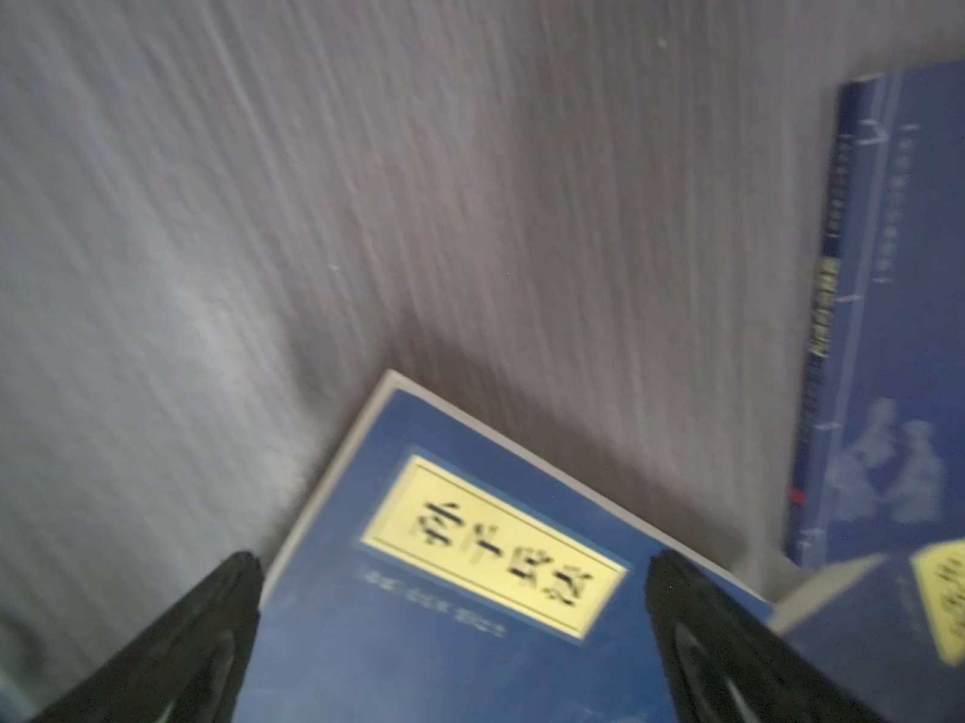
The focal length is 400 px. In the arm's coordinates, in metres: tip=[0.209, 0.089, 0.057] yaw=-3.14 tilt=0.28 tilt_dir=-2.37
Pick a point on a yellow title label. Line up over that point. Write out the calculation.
Yellow title label: pixel (442, 525)
Spot straight below the gripper: (426, 496)
Offset right in the image ≈ 0.005 m
Offset up in the image ≈ -0.010 m
Image right, in the arm's axes = (cos(yaw), sin(yaw)) = (cos(-3.14), sin(-3.14)) = (-1.000, -0.002)
Image up, in the arm's axes = (-sin(yaw), cos(yaw)) = (0.002, -1.000)
Move = offset right × image right + offset up × image up = 0.005 × (-1.000, -0.002) + (-0.010) × (0.002, -1.000) = (-0.005, 0.010) m
Goal = tip + move = (0.209, 0.089) + (-0.005, 0.010) = (0.204, 0.099) m
Distance to move = √((-0.005)² + 0.010²) = 0.011 m
Lined up before the move (within 0.02 m)? 0.011 < 0.02, so yes
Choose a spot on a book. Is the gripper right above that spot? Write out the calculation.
Book: pixel (904, 455)
Spot straight below the gripper: (426, 496)
Offset right in the image ≈ 0.201 m
Offset up in the image ≈ -0.011 m (measured in the arm's xy plane; from this camera angle, the point appears above the landing spot)
Image right, in the arm's axes = (cos(yaw), sin(yaw)) = (cos(-3.14), sin(-3.14)) = (-1.000, -0.002)
Image up, in the arm's axes = (-sin(yaw), cos(yaw)) = (0.002, -1.000)
Move = offset right × image right + offset up × image up = 0.201 × (-1.000, -0.002) + (-0.011) × (0.002, -1.000) = (-0.201, 0.011) m
Goal = tip + move = (0.209, 0.089) + (-0.201, 0.011) = (0.008, 0.100) m
Distance to move = √((-0.201)² + 0.011²) = 0.201 m
Lined up (within 0.02 m)? 0.201 ≥ 0.02, so no
